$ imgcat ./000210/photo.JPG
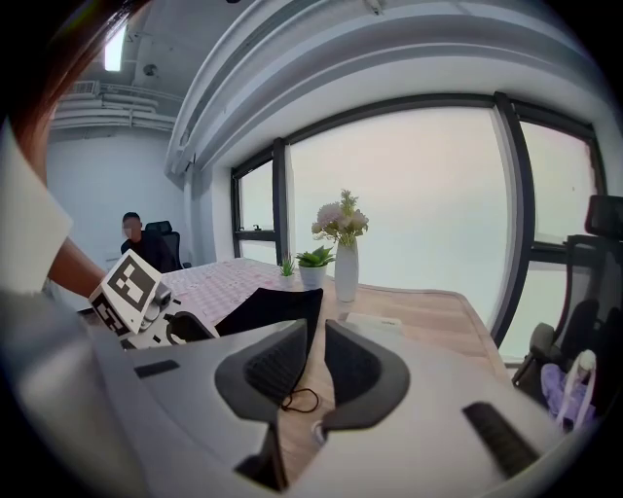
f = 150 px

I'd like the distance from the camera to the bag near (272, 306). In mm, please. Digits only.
412

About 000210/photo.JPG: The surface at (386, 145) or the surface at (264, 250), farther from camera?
surface at (264, 250)

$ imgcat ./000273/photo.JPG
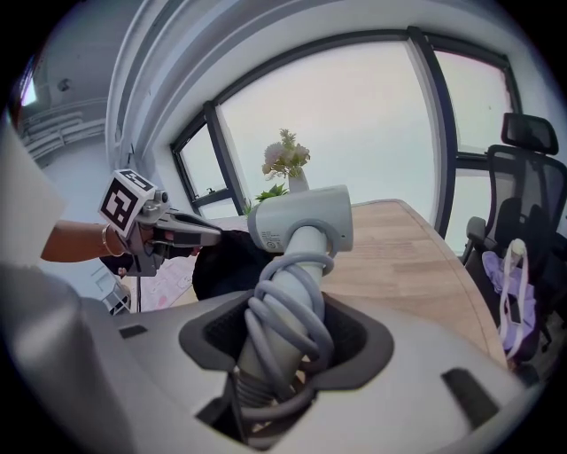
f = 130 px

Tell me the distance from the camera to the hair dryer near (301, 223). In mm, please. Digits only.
115

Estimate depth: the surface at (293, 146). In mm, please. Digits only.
378

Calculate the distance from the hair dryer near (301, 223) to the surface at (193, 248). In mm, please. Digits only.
209

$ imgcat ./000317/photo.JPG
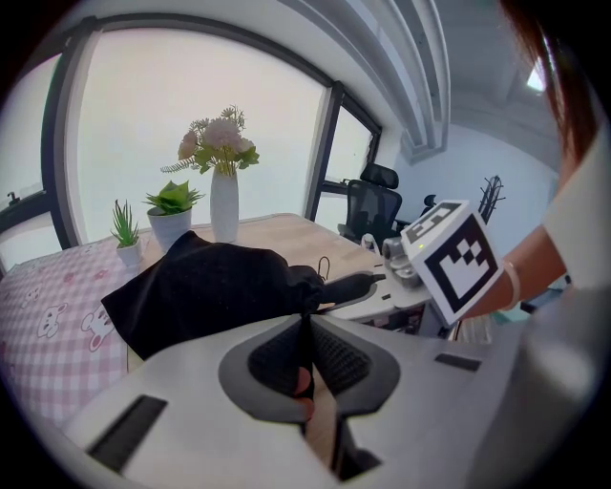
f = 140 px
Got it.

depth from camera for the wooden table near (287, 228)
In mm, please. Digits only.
547

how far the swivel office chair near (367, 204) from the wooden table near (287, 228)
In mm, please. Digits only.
923

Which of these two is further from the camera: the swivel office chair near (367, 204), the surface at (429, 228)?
swivel office chair near (367, 204)

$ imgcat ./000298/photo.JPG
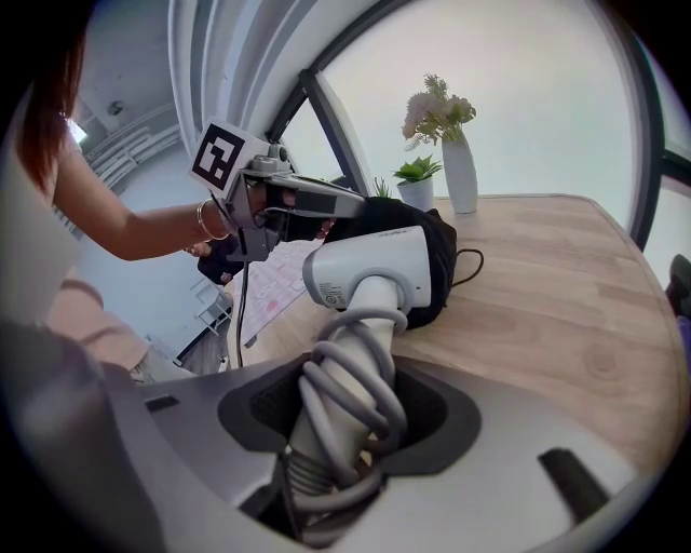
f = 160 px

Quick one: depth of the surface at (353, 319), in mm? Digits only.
88

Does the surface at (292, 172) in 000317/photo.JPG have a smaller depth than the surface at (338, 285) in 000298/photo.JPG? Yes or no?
no

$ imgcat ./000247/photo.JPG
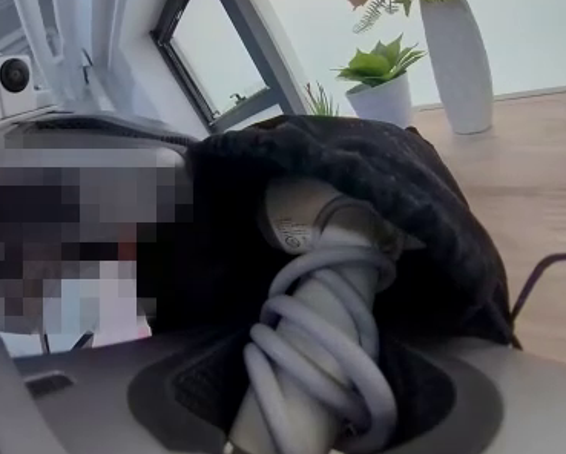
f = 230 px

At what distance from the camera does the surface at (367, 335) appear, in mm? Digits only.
76

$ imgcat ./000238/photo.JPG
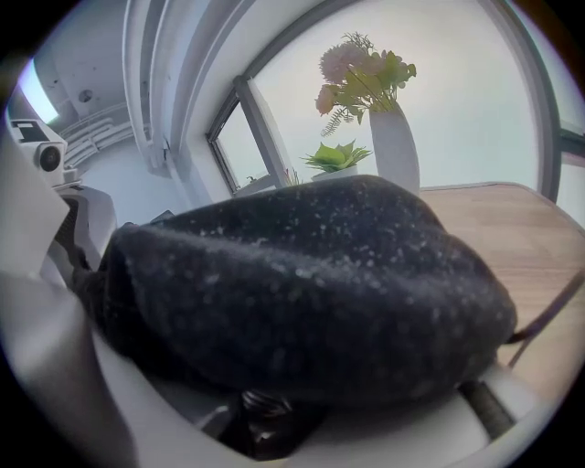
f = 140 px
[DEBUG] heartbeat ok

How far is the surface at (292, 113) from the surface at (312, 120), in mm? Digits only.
172

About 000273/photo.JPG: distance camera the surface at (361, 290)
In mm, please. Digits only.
203

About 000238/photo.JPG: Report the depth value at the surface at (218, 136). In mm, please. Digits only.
1320

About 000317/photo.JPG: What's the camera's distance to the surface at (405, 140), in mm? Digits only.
1482

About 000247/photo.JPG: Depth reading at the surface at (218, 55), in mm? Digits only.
1210

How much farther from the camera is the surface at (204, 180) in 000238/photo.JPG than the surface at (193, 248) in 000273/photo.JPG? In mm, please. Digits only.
1236

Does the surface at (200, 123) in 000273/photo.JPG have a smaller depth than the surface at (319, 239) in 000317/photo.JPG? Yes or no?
no

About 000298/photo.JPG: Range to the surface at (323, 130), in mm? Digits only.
958

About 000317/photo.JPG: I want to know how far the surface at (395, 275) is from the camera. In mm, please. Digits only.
116

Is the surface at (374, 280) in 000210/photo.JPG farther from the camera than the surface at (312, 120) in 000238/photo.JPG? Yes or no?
yes

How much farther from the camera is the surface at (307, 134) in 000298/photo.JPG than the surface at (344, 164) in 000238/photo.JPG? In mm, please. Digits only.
907

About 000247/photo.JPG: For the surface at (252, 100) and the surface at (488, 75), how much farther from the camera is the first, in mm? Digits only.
1085

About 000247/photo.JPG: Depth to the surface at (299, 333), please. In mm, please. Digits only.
76

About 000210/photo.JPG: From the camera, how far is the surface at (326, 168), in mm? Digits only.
1061

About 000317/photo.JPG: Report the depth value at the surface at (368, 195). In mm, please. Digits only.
1161

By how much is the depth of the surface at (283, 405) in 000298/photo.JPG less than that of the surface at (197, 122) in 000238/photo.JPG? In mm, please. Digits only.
989

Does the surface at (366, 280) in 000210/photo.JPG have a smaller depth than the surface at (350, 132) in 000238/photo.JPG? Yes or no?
no

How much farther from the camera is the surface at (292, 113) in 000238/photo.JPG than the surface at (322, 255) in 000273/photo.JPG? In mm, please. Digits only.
687

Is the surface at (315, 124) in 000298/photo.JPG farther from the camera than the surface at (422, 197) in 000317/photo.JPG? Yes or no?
no

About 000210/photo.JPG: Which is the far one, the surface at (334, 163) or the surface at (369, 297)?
surface at (334, 163)

